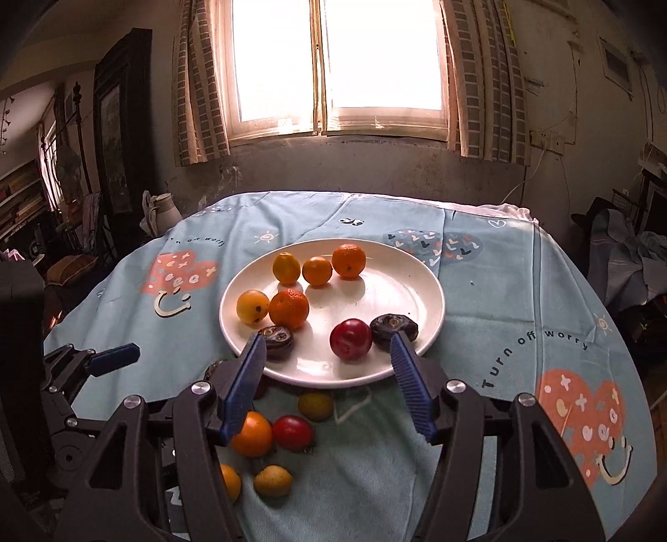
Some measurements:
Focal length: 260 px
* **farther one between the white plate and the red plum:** The white plate
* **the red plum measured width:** 1.6 inches
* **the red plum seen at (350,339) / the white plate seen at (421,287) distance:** 5.3 inches
